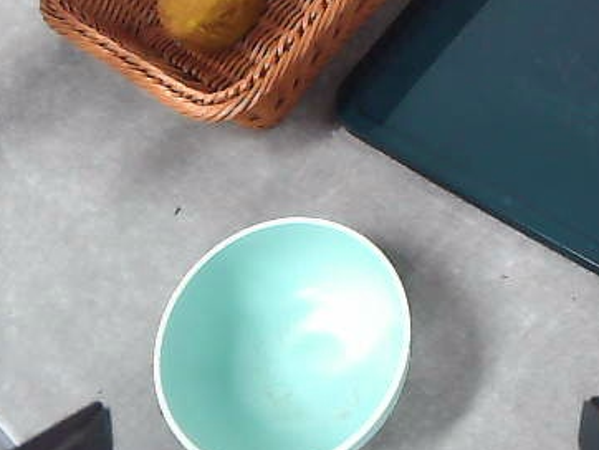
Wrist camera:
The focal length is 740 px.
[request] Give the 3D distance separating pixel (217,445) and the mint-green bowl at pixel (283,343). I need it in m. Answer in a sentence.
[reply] In the real scene, pixel (217,445) and the mint-green bowl at pixel (283,343) are separated by 0.068 m, point to point.
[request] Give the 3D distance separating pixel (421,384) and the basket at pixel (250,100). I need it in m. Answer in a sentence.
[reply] In the real scene, pixel (421,384) and the basket at pixel (250,100) are separated by 0.170 m, point to point.
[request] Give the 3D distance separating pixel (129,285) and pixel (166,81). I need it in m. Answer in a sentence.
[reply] In the real scene, pixel (129,285) and pixel (166,81) are separated by 0.119 m, point to point.
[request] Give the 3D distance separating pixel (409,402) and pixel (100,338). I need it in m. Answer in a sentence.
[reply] In the real scene, pixel (409,402) and pixel (100,338) are separated by 0.183 m, point to point.
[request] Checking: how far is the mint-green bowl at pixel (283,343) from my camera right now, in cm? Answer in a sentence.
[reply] Seen from the camera, the mint-green bowl at pixel (283,343) lies at a depth of 38.7 cm.
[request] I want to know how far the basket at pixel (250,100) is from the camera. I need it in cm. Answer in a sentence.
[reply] Along the camera's viewing axis, the basket at pixel (250,100) is 39.4 cm out.
